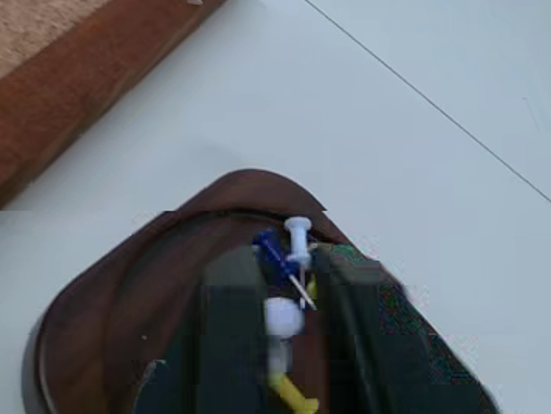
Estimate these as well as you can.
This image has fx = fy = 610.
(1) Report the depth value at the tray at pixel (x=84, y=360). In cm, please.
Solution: The depth is 11.7 cm.
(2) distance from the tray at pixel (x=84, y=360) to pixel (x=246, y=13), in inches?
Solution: 5.8 in
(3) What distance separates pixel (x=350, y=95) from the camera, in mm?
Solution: Depth: 232 mm.
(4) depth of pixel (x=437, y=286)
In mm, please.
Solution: The depth is 204 mm.
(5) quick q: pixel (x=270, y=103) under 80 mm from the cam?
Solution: no
